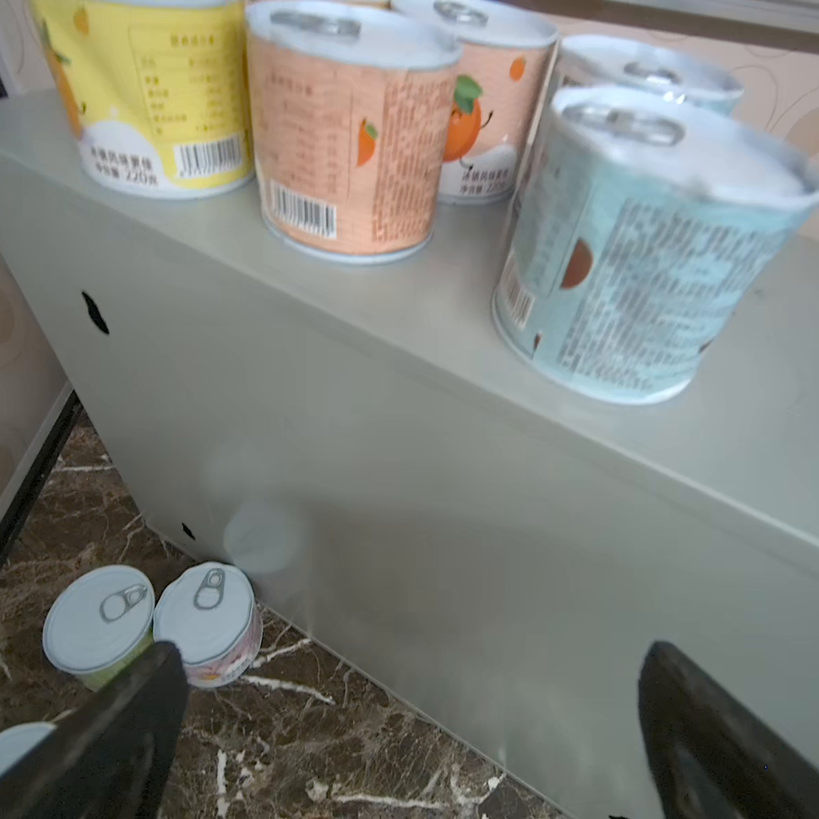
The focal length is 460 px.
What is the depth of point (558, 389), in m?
0.147
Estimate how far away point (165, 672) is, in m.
0.088
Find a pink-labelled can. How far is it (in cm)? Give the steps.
Location: (209, 618)
Opposite edges: (177, 578), (247, 667)
Apparent span = √((247 - 177)² + (667 - 578)²) = 113 px
Physical span ≈ 9.0 cm
Depth = focal length · physical span / apparent span = 460 · 9.0 / 113 = 36.6 cm
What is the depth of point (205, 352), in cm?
21.1
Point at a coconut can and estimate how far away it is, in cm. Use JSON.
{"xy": [664, 200], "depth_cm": 11.1}
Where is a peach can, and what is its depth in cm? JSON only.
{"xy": [509, 38], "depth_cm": 18.1}
